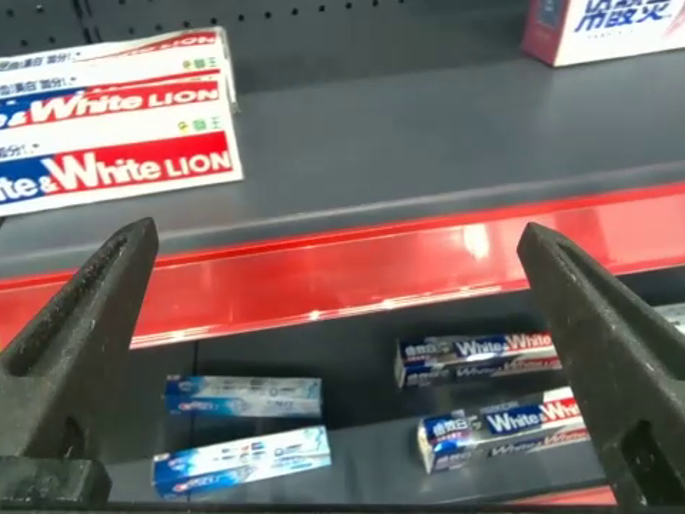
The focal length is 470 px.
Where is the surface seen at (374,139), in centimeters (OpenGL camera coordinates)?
(1.7, 6.4, -25.6)

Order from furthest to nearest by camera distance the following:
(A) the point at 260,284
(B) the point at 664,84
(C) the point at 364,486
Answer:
(C) the point at 364,486 > (B) the point at 664,84 > (A) the point at 260,284

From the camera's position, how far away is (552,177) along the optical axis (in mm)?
227

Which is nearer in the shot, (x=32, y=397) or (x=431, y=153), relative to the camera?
(x=32, y=397)

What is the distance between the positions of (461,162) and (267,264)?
11.2cm

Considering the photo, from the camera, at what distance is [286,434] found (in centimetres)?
53.1

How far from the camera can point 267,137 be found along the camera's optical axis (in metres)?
0.257

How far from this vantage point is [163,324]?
7.61 inches

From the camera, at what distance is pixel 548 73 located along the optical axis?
1.059ft

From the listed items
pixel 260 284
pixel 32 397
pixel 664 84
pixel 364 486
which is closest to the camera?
pixel 32 397

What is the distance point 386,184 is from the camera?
0.223 metres

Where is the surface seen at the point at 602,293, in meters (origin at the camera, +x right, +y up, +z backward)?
(0.054, -0.008, -0.102)

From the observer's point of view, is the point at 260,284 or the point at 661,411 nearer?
the point at 661,411

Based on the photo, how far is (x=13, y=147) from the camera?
0.643ft

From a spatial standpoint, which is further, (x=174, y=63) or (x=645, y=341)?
(x=174, y=63)

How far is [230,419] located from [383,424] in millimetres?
184

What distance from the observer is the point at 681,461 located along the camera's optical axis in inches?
2.96

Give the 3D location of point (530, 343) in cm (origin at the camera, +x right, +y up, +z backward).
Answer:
(23.0, -10.7, -59.6)

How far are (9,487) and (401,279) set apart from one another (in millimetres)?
165

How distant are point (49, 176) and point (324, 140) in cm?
13.8

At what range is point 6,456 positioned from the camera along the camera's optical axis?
6.0 centimetres

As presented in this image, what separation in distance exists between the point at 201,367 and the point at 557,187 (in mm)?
492

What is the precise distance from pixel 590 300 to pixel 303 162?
16.6 centimetres
